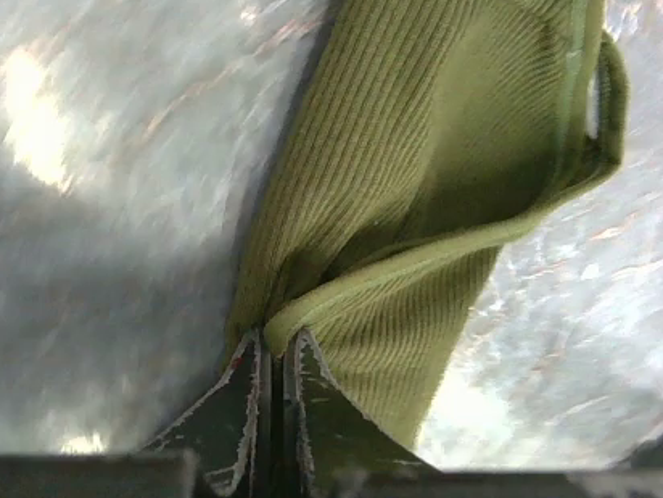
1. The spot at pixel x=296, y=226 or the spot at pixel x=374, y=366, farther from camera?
spot at pixel x=374, y=366
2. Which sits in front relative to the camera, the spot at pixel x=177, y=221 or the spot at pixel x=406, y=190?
spot at pixel x=177, y=221
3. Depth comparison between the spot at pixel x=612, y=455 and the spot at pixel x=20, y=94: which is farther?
spot at pixel x=612, y=455
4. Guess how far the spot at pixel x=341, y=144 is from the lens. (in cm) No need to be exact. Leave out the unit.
14
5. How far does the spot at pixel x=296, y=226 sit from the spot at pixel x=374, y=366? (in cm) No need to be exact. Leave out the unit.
5
